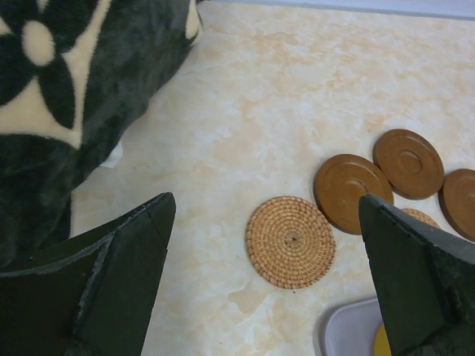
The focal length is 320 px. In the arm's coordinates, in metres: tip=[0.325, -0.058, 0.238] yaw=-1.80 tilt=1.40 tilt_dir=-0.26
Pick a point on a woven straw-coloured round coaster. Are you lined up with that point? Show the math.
Woven straw-coloured round coaster: pixel (290, 242)
Going straight down, the gripper lands at: (224, 282)
Offset right in the picture ≈ 0.072 m
Offset up in the picture ≈ 0.047 m
Picture right, in the arm's axes = (cos(yaw), sin(yaw)) = (cos(-1.80), sin(-1.80)) = (-0.227, -0.974)
Picture up, in the arm's axes = (-sin(yaw), cos(yaw)) = (0.974, -0.227)
Move = offset right × picture right + offset up × picture up = 0.072 × (-0.227, -0.974) + 0.047 × (0.974, -0.227) = (0.029, -0.081) m
Goal = tip + move = (0.325, -0.058) + (0.029, -0.081) = (0.354, -0.139) m
Length of the move = √(0.029² + (-0.081)²) = 0.086 m
Lined up (within 0.02 m)? 0.086 ≥ 0.02, so no
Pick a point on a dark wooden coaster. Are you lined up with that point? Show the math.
Dark wooden coaster: pixel (346, 177)
Going straight down, the gripper lands at: (224, 282)
Offset right in the picture ≈ 0.151 m
Offset up in the picture ≈ 0.138 m
Picture right, in the arm's axes = (cos(yaw), sin(yaw)) = (cos(-1.80), sin(-1.80)) = (-0.227, -0.974)
Picture up, in the arm's axes = (-sin(yaw), cos(yaw)) = (0.974, -0.227)
Move = offset right × picture right + offset up × picture up = 0.151 × (-0.227, -0.974) + 0.138 × (0.974, -0.227) = (0.100, -0.178) m
Goal = tip + move = (0.325, -0.058) + (0.100, -0.178) = (0.425, -0.236) m
Length of the move = √(0.100² + (-0.178)²) = 0.204 m
Lined up (within 0.02 m)? 0.204 ≥ 0.02, so no
